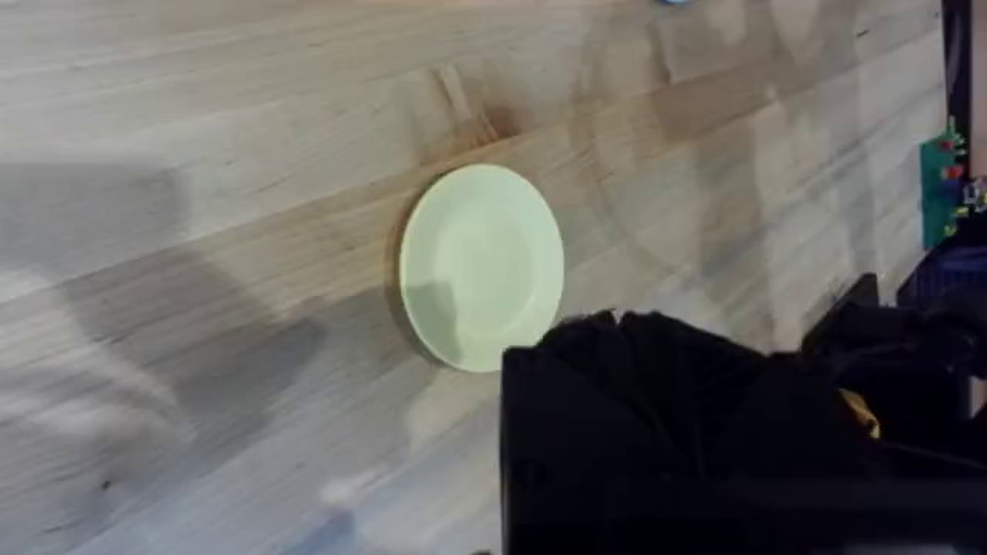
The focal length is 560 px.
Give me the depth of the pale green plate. 31.7 centimetres.
